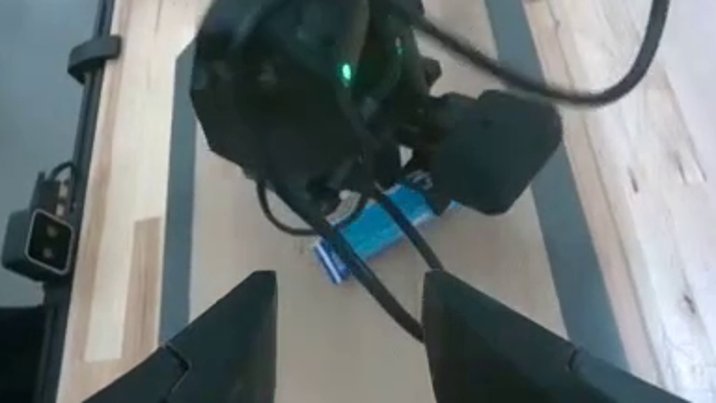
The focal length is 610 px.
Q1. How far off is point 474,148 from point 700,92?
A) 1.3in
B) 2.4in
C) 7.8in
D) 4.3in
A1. C)

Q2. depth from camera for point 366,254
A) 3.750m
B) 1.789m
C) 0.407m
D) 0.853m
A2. C)

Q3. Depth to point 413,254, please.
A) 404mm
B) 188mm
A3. A)

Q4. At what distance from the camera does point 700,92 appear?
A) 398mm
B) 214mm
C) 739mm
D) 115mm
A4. A)

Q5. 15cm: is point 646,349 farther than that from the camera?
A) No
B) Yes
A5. B)

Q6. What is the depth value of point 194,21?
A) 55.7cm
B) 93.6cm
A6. A)

